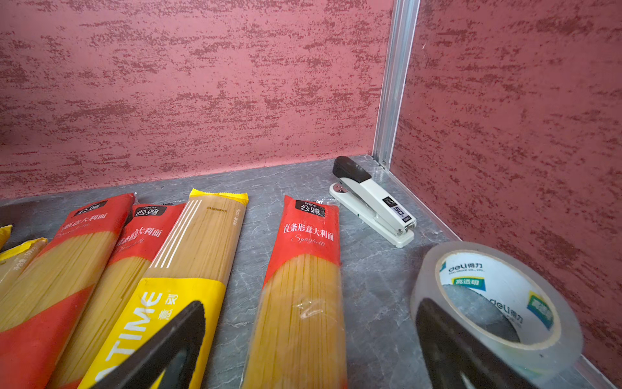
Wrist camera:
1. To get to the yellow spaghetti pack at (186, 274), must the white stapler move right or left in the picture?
left
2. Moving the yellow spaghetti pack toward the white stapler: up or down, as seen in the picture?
up
